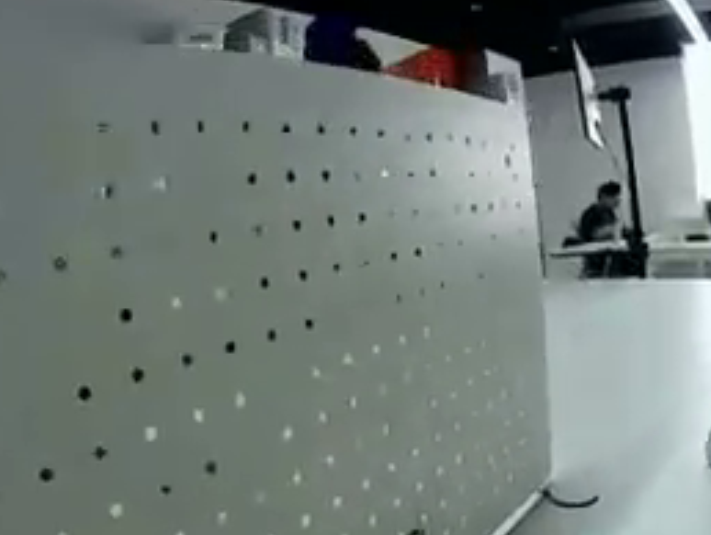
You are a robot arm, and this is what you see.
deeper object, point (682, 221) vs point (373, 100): Point (682, 221)
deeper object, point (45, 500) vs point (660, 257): Point (660, 257)
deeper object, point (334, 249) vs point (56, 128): Point (334, 249)
